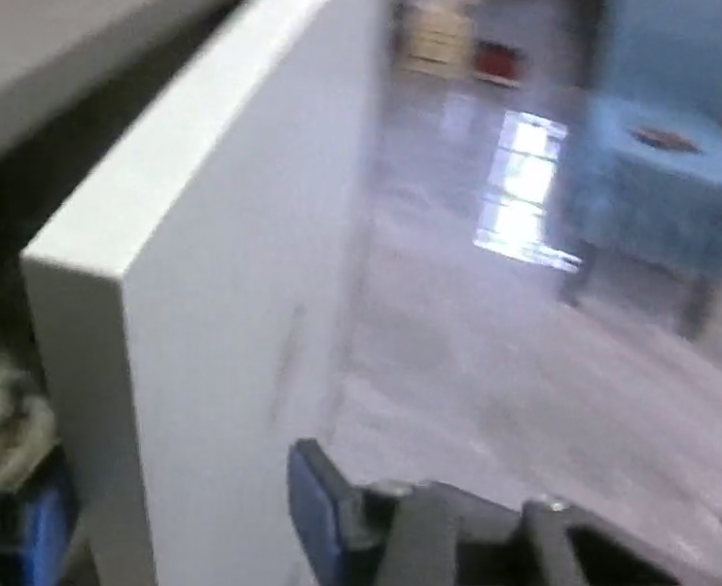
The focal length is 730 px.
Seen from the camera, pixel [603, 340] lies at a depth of 1642mm.
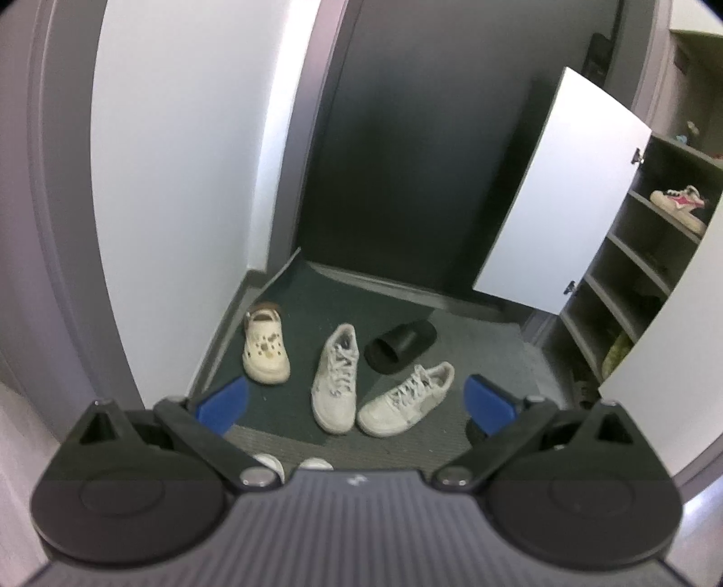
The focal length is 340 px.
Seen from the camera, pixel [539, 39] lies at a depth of 714mm.
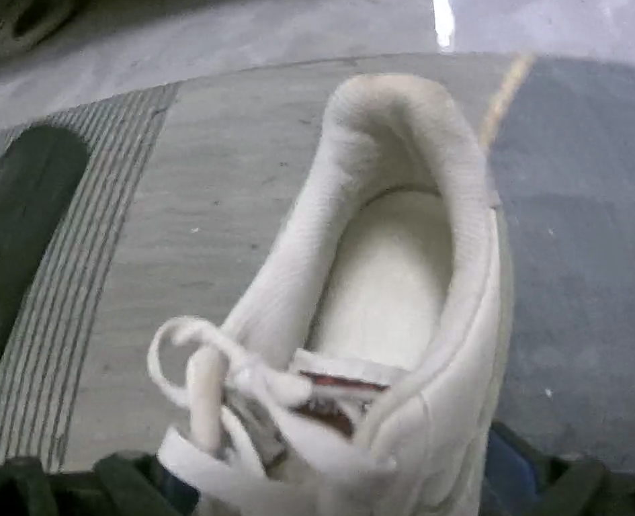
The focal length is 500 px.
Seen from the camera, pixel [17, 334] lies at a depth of 267mm.
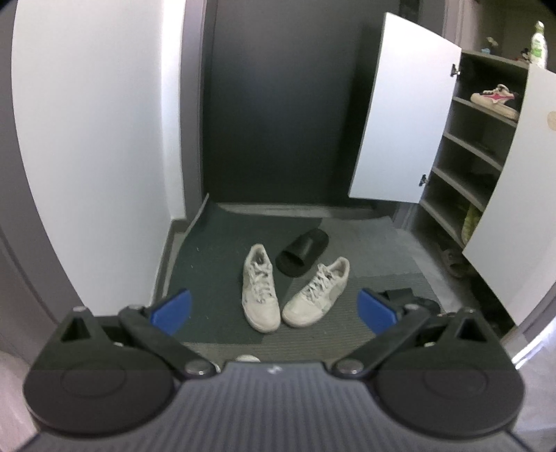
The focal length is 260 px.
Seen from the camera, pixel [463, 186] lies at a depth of 853mm.
